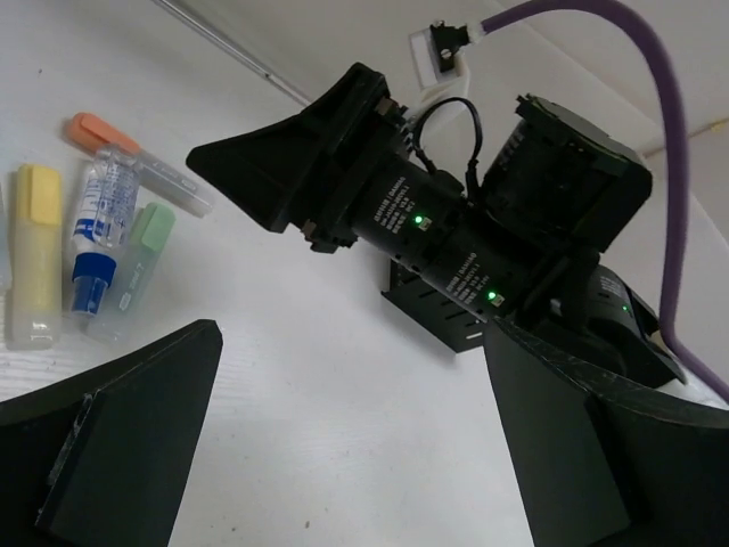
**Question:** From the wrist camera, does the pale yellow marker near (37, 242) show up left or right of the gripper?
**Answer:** Left.

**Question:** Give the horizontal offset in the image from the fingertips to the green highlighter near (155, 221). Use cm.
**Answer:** Left: 15.3 centimeters.

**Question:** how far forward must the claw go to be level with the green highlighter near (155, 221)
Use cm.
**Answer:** Approximately 16.2 centimeters.

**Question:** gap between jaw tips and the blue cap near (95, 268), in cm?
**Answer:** Approximately 20.9 centimeters.

